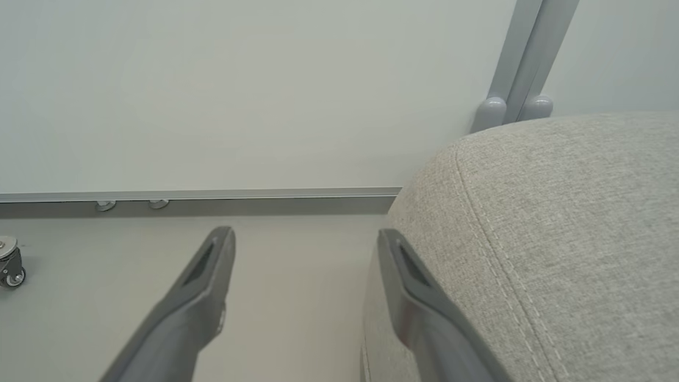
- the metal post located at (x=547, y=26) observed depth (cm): 48
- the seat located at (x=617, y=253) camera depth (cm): 17
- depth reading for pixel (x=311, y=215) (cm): 66
